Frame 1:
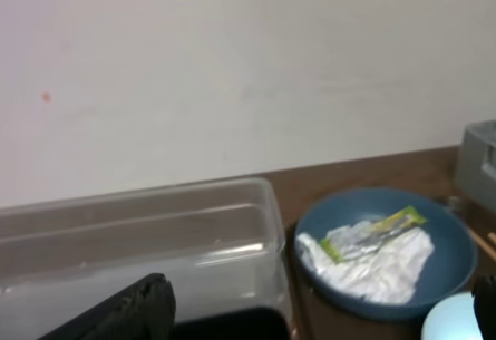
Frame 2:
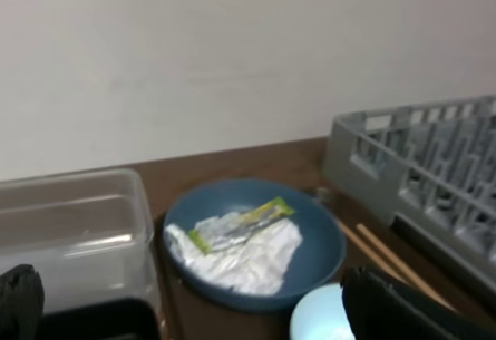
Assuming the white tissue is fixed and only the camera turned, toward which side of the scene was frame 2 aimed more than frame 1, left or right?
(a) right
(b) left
(a) right
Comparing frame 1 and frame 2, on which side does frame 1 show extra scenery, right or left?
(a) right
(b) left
(b) left
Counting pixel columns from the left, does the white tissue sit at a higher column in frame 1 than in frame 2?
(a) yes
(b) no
(a) yes
